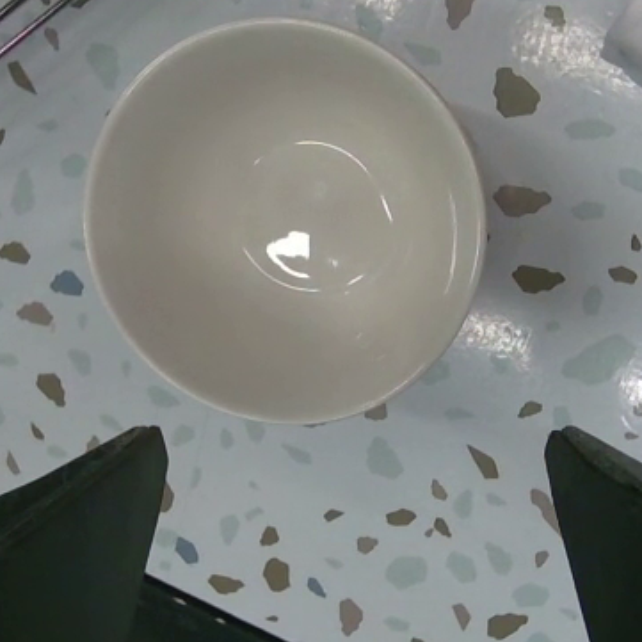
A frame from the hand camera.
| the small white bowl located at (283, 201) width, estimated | 12 centimetres |
